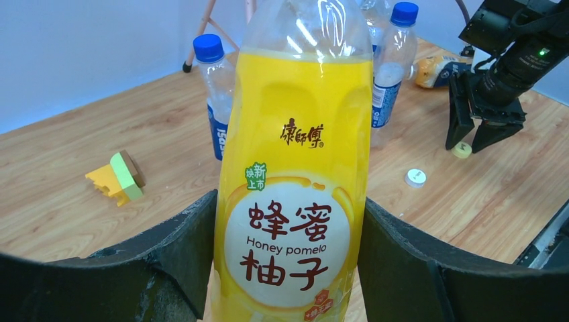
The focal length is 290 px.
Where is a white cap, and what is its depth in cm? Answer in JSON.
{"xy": [415, 178], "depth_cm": 46.0}
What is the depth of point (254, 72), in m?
0.088
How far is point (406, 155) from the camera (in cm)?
50.7
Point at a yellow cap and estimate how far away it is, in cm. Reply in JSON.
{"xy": [461, 150], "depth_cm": 49.8}
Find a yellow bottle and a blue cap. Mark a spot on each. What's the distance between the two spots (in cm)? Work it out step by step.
Yellow bottle: pixel (293, 182), depth ≈ 9.3 cm
Blue cap: pixel (208, 47), depth ≈ 29.7 cm
Offset across the image ≈ 15.2 cm
Depth offset = 29.7 - 9.3 = 20.4 cm
Straight-line distance = √(offset across the image² + depth offset²) = √(15.2² + 20.4²) = 25.4 cm
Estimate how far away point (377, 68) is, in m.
0.401
